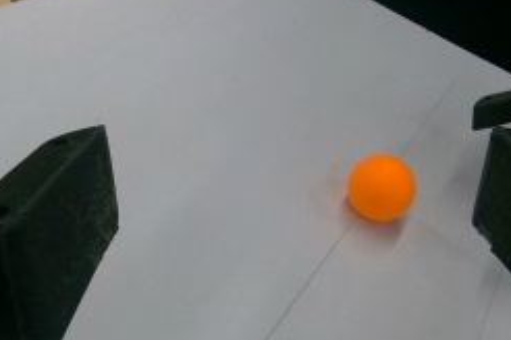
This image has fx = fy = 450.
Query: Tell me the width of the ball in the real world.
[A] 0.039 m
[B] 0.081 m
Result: [A]
